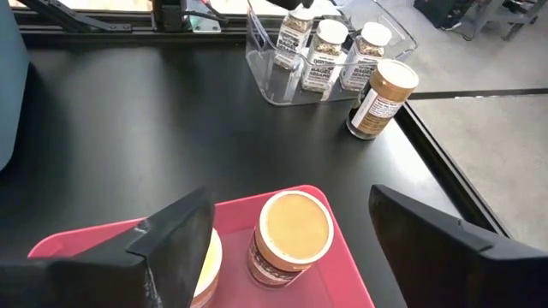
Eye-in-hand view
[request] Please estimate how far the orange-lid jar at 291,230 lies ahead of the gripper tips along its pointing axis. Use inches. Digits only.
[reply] 3.2
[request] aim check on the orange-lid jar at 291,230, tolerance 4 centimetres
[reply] No.
